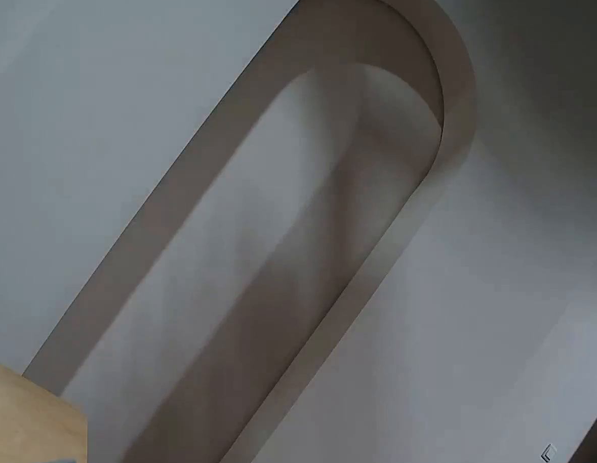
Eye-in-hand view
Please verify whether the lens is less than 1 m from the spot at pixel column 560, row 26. No.
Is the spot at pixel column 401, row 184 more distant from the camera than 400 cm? No.
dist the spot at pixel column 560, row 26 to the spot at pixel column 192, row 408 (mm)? About 2021 mm.
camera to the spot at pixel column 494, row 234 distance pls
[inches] About 74.7 in.
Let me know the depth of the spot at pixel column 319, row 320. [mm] About 1840 mm.
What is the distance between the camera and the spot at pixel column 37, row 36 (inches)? About 48.8 in.
